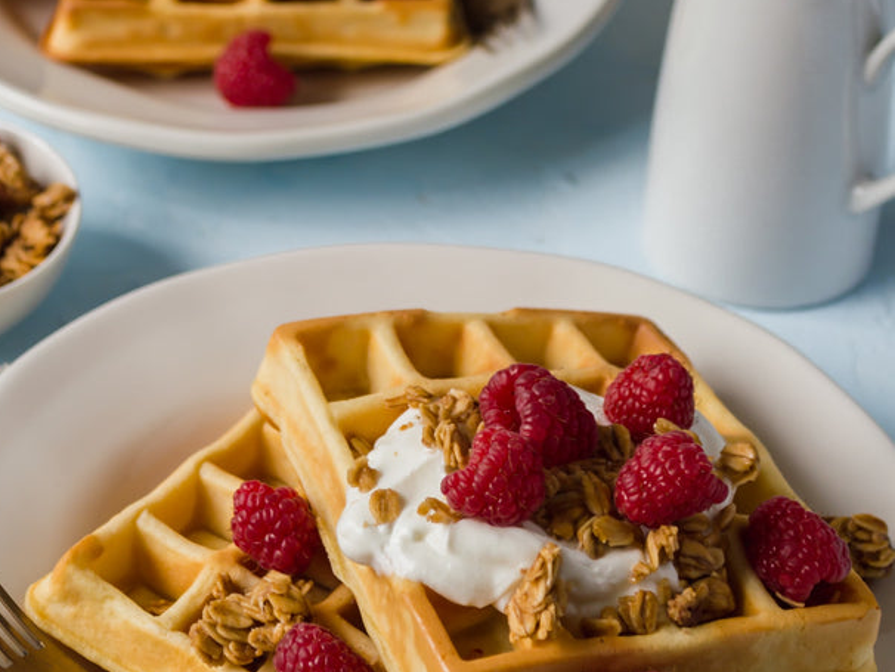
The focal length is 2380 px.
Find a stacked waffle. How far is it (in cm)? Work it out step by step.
Pixel: (402, 625)
Edge pixels: (70, 553), (875, 613)
Apparent span = sqrt((875 - 70)^2 + (613 - 553)^2) = 807 px
Physical span: about 17.5 cm
Depth = focal length * physical span / apparent span = 2380 * 17.5 / 807 = 51.6 cm
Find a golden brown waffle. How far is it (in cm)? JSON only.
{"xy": [470, 641], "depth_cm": 50.2}
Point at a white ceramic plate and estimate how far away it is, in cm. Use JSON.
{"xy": [331, 102], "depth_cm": 73.9}
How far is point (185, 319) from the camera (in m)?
0.602
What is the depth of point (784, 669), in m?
0.502
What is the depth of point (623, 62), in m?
0.791
